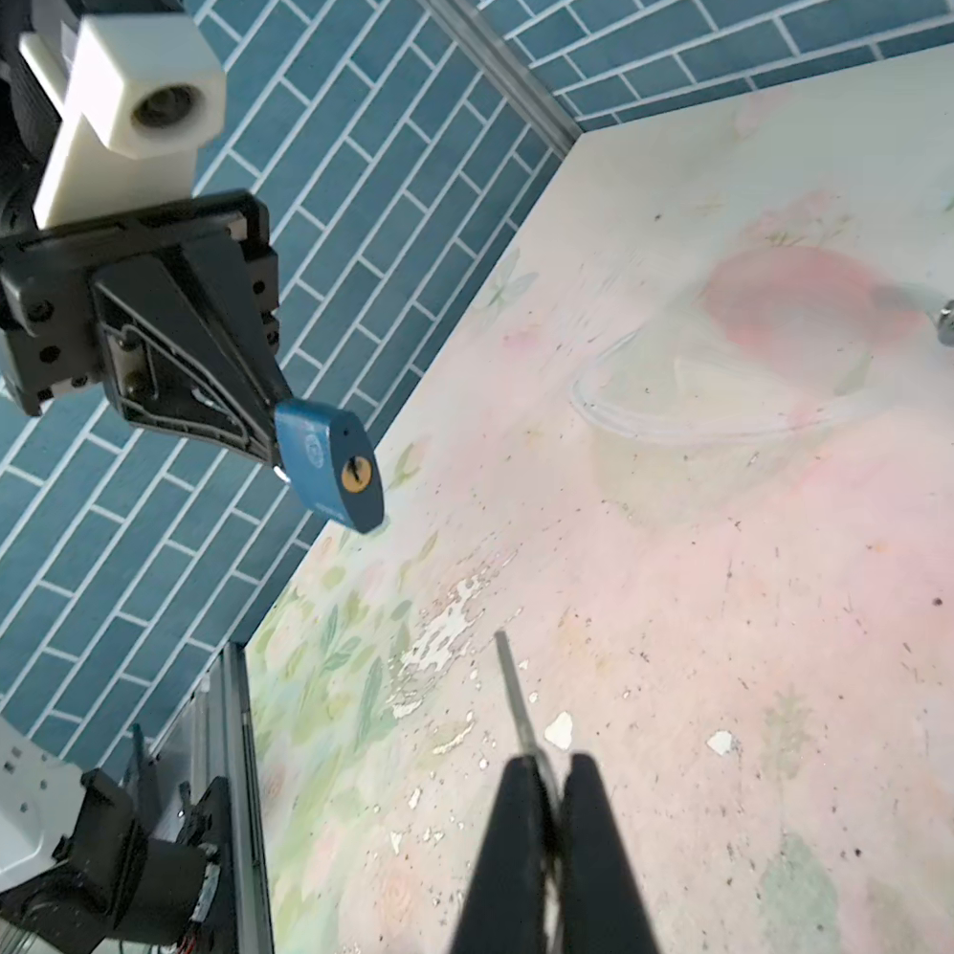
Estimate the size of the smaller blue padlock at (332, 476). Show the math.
True size ≈ 3.4 cm
Endpoints: (315, 402), (343, 523)
Apparent size = √((343 - 315)² + (523 - 402)²) = 124 px
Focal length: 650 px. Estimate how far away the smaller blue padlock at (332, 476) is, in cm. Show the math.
Depth = focal length · true size / apparent size = 650 · 3.4 / 124 = 17.8 cm
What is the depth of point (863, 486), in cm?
30.0
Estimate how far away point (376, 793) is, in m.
0.443
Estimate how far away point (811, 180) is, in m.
0.436
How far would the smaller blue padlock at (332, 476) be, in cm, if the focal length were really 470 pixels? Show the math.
Depth = focal length · true size / apparent size = 470 · 3.4 / 124 = 12.9 cm
